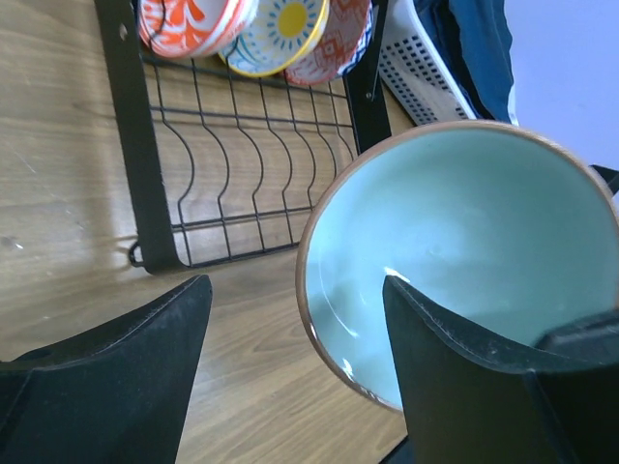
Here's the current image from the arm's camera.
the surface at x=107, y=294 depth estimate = 261 mm
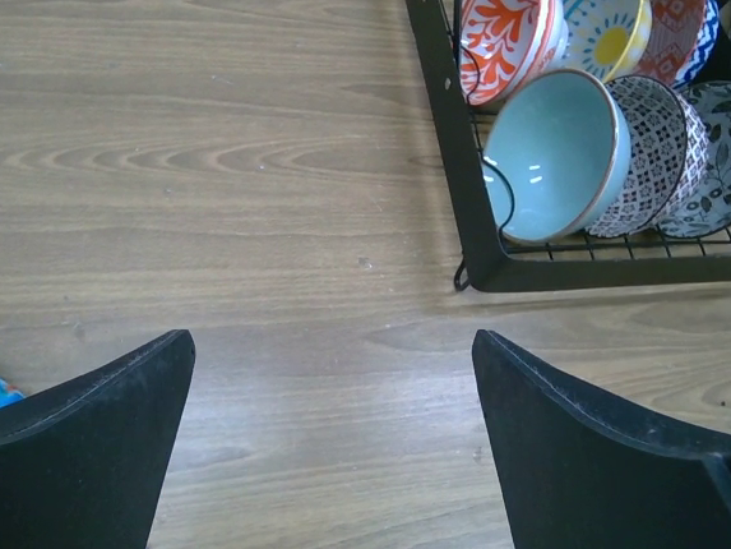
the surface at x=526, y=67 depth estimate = 366 mm
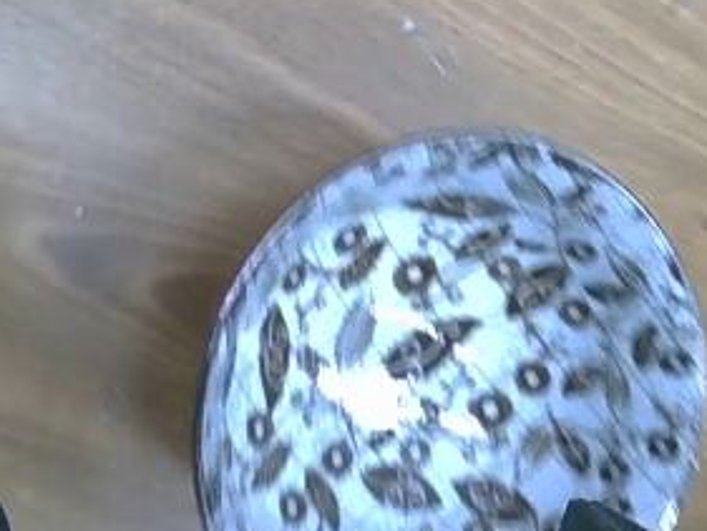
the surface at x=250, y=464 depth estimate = 219 mm
